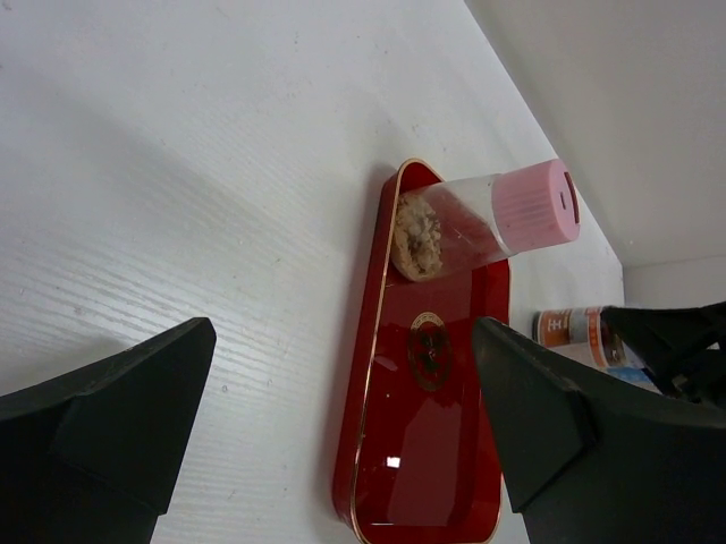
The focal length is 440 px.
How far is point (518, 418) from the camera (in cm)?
10.6
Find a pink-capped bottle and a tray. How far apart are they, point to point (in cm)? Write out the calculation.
Pink-capped bottle: pixel (457, 226), depth ≈ 26.5 cm
Tray: pixel (416, 478), depth ≈ 28.7 cm
Offset across the image ≈ 16.4 cm
Depth offset = 28.7 - 26.5 = 2.2 cm
Total distance = sqrt(offset across the image^2 + depth offset^2) = sqrt(16.4^2 + 2.2^2) = 16.5 cm
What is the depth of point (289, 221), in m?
0.24
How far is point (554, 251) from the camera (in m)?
0.55
